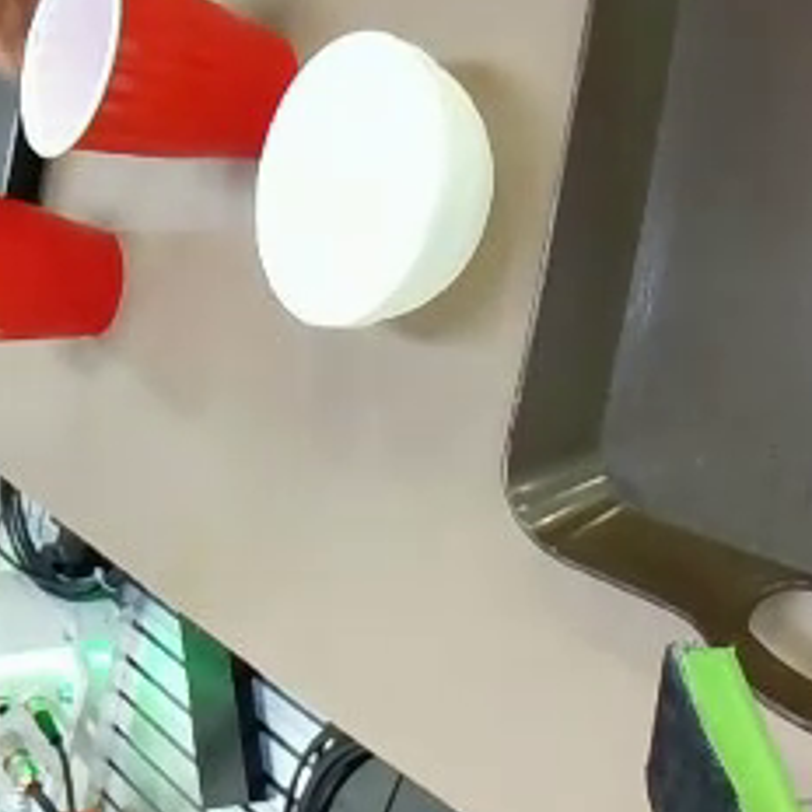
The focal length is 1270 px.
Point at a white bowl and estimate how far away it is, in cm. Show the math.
Pixel: (372, 201)
Edge pixels: (374, 33), (374, 320)
Apparent span = 320 - 33 = 287 px
Real span: about 10.7 cm
Depth = focal length * real span / apparent span = 1270 * 10.7 / 287 = 47.3 cm
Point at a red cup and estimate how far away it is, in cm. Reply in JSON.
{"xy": [141, 64], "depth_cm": 52.6}
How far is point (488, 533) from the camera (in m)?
0.453
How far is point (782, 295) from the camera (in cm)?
35.9
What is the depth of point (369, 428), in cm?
51.9
